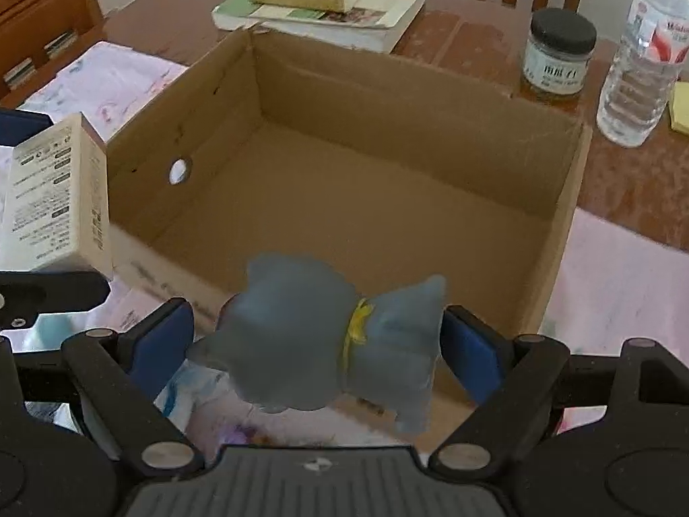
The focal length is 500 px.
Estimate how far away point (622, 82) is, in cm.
39.8
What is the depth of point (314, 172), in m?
0.43
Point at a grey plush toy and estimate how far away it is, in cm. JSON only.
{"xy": [329, 339], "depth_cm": 12.6}
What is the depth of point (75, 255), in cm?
15.5
